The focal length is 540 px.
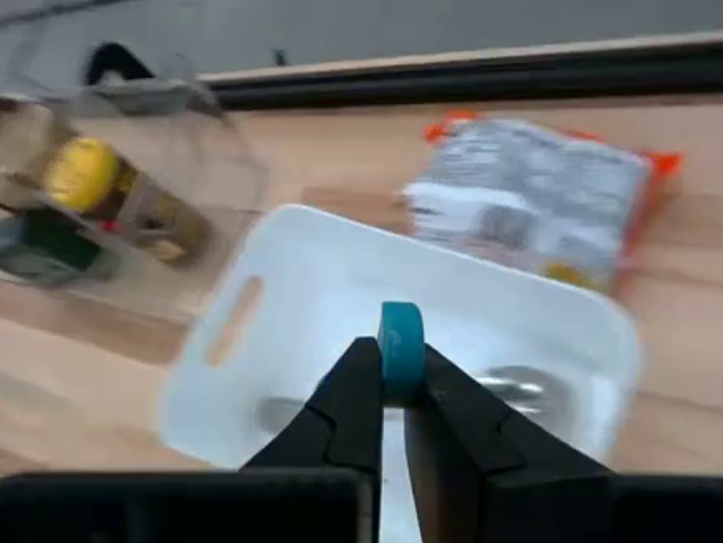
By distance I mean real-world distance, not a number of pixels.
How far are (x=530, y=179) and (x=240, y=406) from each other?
7.96 inches

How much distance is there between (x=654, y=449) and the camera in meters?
0.25

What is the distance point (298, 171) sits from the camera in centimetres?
41.2

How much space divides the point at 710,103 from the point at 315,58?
1.71 meters

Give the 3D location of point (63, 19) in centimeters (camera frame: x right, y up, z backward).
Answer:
(-160.3, 135.7, -282.5)

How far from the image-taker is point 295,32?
6.436 ft

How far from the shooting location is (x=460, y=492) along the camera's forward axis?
66 mm

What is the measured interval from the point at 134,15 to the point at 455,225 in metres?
2.78

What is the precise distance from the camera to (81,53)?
258.9 cm

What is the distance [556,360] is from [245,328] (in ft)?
0.55

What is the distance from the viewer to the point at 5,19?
3.17m

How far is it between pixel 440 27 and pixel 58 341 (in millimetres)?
1543

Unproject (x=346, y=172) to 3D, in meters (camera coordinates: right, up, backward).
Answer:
(-0.011, 0.071, -0.392)

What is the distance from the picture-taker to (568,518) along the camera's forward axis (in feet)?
0.14

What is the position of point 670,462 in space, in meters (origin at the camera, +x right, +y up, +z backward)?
(0.140, -0.086, -0.245)

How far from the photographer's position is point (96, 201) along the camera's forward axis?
33.2 cm

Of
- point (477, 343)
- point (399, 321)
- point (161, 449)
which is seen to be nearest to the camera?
point (399, 321)

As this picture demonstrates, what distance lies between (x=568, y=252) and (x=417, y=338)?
0.19 meters

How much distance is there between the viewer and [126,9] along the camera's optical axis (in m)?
2.58

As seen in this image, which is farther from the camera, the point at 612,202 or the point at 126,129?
the point at 126,129

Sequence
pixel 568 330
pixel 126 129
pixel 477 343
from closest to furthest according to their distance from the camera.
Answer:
1. pixel 568 330
2. pixel 477 343
3. pixel 126 129

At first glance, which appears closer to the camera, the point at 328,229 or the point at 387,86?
the point at 328,229
